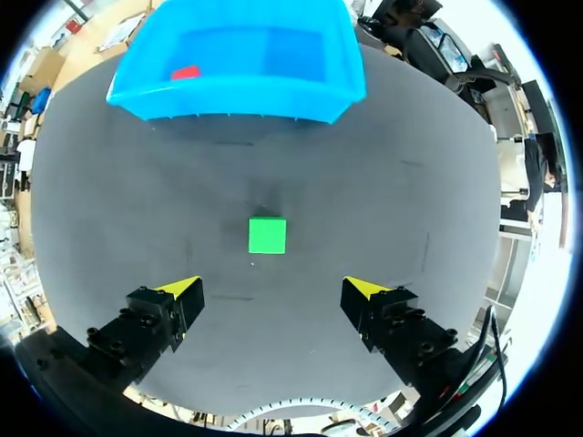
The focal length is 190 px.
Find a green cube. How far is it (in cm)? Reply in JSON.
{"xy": [268, 235], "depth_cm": 15.6}
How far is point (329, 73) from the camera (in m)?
0.17
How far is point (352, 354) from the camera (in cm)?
20.4
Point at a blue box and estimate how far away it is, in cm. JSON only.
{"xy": [239, 95], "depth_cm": 13.1}
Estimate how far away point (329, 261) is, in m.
0.19
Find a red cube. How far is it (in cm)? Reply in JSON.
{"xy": [184, 73], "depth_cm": 13.7}
